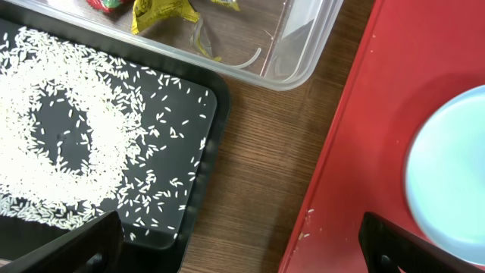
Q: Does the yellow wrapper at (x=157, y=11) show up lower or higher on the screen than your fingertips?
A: In the photo, the yellow wrapper at (x=157, y=11) appears higher than the fingertips.
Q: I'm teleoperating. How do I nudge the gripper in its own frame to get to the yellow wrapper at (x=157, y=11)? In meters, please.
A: Go 0.064 m to the left, 0.076 m up and 0.136 m forward.
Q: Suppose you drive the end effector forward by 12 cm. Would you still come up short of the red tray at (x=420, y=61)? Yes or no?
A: yes
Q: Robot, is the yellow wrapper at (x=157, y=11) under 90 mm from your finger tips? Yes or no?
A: no
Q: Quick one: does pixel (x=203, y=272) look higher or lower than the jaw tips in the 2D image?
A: In the 2D image, pixel (x=203, y=272) appears lower than the jaw tips.
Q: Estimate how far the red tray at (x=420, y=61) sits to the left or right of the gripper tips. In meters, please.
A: Just about 0.182 m to the right.
